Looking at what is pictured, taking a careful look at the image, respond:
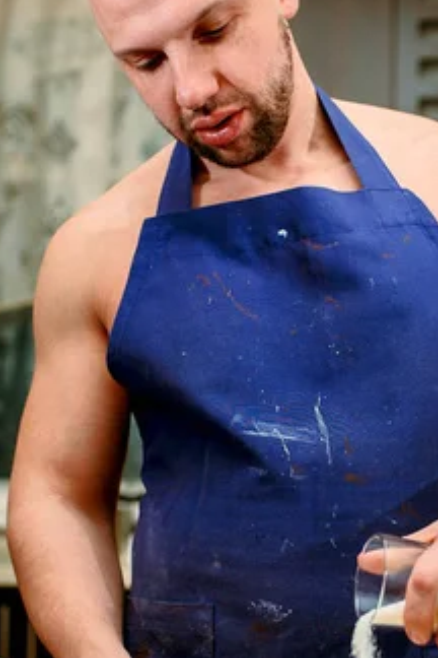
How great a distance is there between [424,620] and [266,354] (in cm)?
54

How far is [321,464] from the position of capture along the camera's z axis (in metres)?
1.44

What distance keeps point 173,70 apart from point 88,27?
7.57 feet

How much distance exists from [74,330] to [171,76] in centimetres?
35

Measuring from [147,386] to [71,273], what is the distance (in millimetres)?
204

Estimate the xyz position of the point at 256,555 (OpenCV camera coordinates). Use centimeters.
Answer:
(4, 26, 145)

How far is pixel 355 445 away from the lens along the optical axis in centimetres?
144

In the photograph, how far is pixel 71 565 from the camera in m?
1.50

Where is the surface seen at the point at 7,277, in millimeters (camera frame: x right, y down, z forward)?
(-593, -144, 3615)

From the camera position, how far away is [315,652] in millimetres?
1419

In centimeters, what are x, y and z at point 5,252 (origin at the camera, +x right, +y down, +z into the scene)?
(-60, -21, 363)

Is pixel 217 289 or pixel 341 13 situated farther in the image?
pixel 341 13

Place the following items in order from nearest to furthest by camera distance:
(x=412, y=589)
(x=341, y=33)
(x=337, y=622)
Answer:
(x=412, y=589), (x=337, y=622), (x=341, y=33)

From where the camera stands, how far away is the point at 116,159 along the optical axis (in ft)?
11.9

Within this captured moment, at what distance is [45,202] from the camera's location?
364 cm

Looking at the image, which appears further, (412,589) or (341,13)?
(341,13)

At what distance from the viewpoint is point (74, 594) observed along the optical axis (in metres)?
1.46

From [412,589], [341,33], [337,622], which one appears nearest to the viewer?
[412,589]

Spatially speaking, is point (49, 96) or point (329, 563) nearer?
point (329, 563)

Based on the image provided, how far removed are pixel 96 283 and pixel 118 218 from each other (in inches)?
3.7

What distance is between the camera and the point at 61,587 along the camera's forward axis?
1.47 m

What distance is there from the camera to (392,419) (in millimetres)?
1457

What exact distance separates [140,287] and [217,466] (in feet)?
0.78
